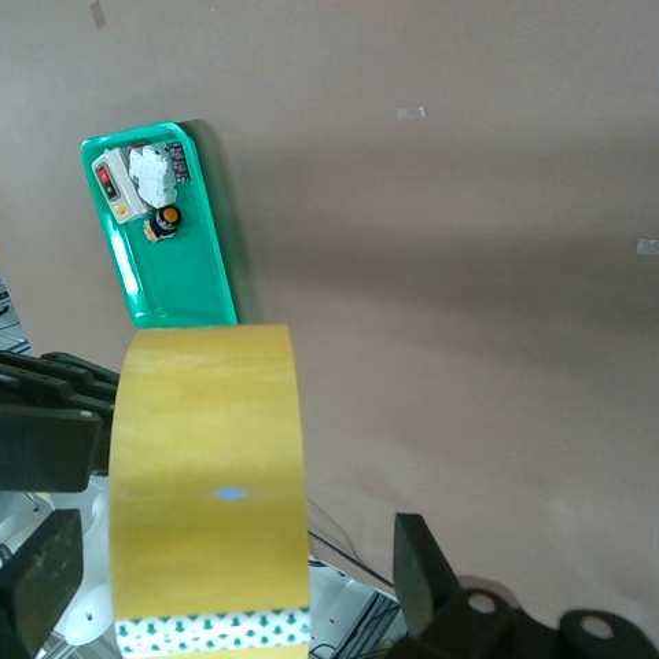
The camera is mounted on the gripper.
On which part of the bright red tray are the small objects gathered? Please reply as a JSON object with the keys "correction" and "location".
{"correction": "The tray is green, not red.", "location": "towards the end of the tray nearest the top of the photo"}
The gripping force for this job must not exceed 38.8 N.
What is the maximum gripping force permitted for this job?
The maximum permitted gripping force is 38.8 N.
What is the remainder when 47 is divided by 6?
The remainder is 5.
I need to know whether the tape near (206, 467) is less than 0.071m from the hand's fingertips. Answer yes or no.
Yes
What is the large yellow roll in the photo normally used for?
It is normally used for sealing boxes and packages.
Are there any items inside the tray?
Yes, there are.
